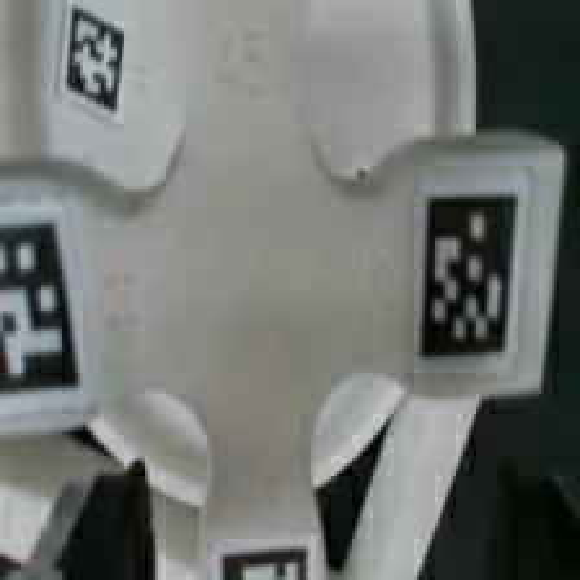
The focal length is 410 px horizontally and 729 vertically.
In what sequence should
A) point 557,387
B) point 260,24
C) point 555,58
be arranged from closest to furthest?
point 260,24 → point 555,58 → point 557,387

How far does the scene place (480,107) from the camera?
0.200 meters

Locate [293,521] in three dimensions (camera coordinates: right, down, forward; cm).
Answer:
(0.0, 3.1, 9.4)

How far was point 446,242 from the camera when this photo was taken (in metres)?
0.085

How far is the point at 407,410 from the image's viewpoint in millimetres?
211

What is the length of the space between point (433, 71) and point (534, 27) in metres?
0.054

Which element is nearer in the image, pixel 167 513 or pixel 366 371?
pixel 366 371

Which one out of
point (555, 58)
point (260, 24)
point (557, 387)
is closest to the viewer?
point (260, 24)

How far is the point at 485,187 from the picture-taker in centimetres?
8.4

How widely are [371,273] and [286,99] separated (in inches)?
1.04

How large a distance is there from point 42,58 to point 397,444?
0.191m

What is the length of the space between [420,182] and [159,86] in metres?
0.131

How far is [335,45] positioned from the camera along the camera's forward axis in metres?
0.182

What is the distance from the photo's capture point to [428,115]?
19.2 centimetres

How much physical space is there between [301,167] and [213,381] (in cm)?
3.1

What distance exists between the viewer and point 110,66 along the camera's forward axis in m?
0.172

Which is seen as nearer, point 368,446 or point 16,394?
point 16,394

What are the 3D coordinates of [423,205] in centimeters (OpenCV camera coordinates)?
(2.6, -0.9, 8.3)

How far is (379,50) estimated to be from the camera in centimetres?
18.5

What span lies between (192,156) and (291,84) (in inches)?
0.78

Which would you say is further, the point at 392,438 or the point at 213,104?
the point at 392,438

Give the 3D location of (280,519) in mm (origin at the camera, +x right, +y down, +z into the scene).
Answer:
(-3, 30, 93)

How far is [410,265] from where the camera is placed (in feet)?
0.279
